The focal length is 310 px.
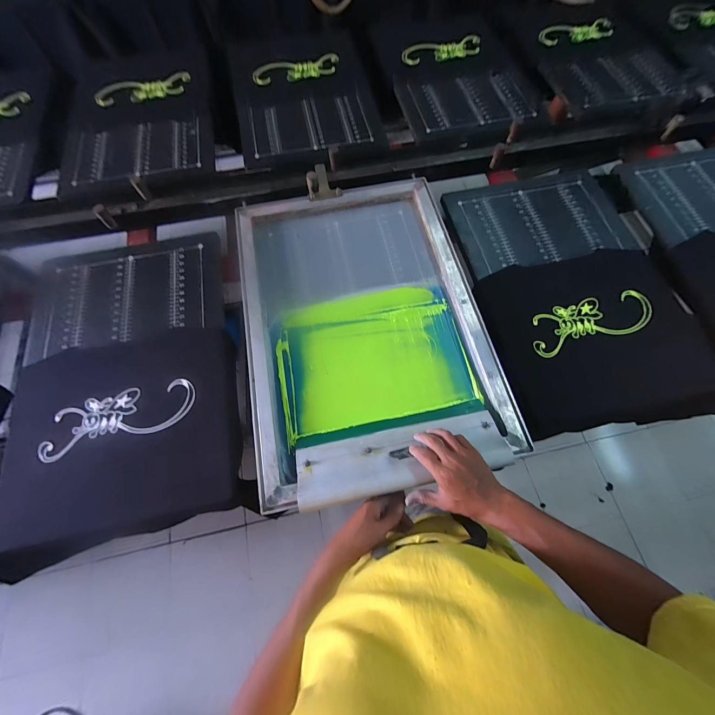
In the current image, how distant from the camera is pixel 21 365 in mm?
603

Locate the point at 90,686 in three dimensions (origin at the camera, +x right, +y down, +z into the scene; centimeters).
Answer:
(-90.2, 111.2, 103.0)

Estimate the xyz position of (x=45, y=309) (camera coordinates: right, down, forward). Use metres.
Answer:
(-0.670, -0.104, 0.654)

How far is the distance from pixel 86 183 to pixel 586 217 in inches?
49.08

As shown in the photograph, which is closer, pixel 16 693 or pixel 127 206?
pixel 127 206

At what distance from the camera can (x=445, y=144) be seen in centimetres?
83.4

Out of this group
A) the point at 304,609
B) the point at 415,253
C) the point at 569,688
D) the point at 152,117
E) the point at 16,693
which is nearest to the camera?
the point at 569,688

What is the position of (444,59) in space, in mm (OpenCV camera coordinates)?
(271, -931, 953)

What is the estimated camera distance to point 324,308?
2.146 feet

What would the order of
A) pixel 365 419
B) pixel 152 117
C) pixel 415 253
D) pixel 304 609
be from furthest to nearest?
pixel 152 117 → pixel 415 253 → pixel 365 419 → pixel 304 609

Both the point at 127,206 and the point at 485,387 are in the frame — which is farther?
the point at 127,206

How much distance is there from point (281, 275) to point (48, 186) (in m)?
0.668

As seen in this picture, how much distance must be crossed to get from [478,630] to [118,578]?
1.468 m

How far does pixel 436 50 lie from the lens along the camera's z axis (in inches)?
37.60

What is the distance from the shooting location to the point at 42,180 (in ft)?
2.544

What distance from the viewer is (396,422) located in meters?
0.551

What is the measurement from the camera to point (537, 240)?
70.3cm

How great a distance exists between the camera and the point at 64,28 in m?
1.084

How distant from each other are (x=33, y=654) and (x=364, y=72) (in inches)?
86.86

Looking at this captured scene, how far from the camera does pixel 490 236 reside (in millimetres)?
713

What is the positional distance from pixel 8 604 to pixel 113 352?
4.132ft

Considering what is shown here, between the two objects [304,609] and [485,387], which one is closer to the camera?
[304,609]

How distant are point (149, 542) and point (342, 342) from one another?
120.9 cm
